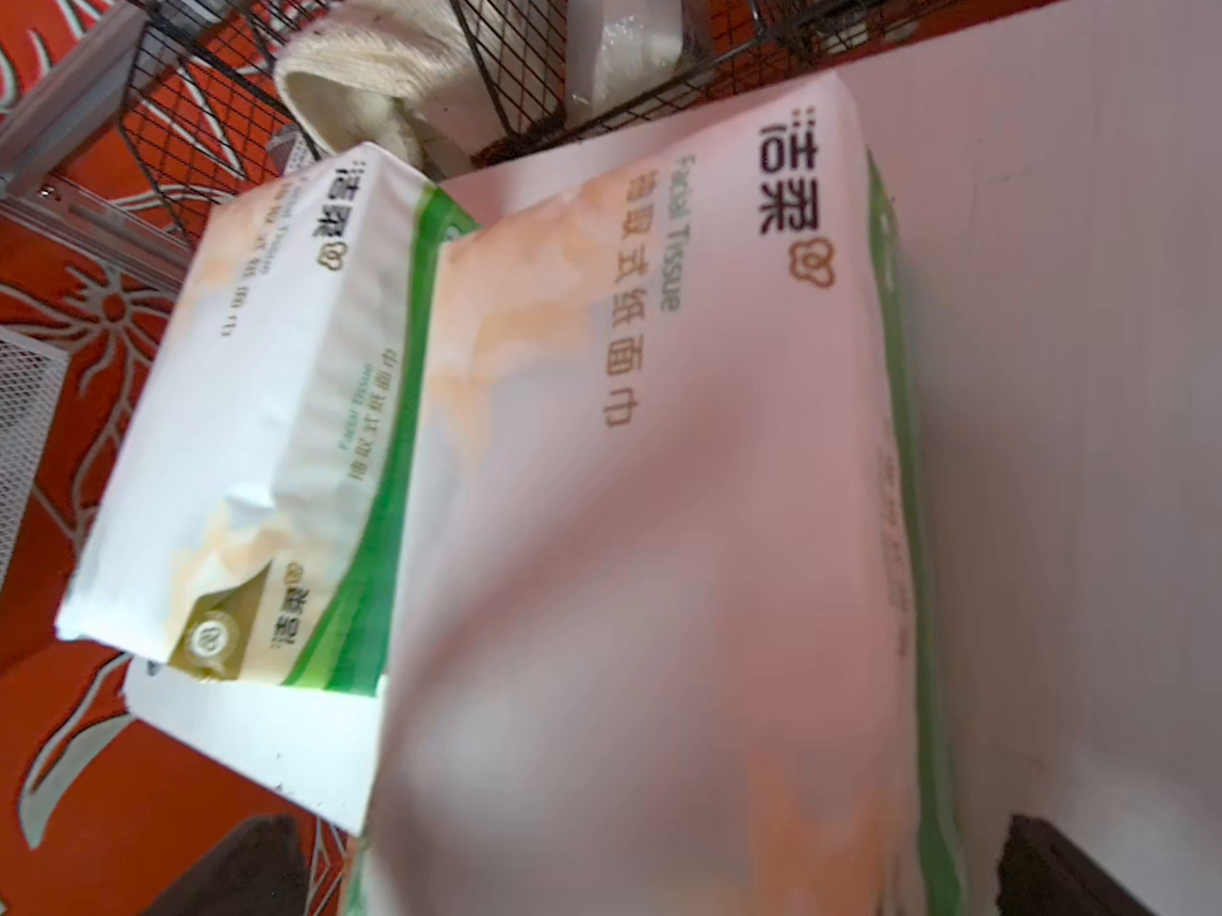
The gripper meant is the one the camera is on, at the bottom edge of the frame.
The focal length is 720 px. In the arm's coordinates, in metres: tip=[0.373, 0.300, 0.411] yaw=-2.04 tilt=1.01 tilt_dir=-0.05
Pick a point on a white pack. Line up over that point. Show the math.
White pack: pixel (655, 889)
Spot straight below the gripper: (664, 862)
Gap right in the image: about 0.006 m
Gap up in the image: about -0.001 m
Image right, in the arm's axes = (cos(yaw), sin(yaw)) = (cos(-2.04), sin(-2.04)) = (-0.452, -0.892)
Image up, in the arm's axes = (-sin(yaw), cos(yaw)) = (0.892, -0.452)
Move = gap right * image right + gap up * image up = 0.006 * (-0.452, -0.892) + (-0.001) * (0.892, -0.452) = (-0.004, -0.005) m
Target = tip + move = (0.373, 0.300) + (-0.004, -0.005) = (0.369, 0.295) m
Distance to move = sqrt((-0.004)^2 + (-0.005)^2) = 0.006 m
Lined up before the move (within 0.02 m)? 0.006 < 0.02, so yes
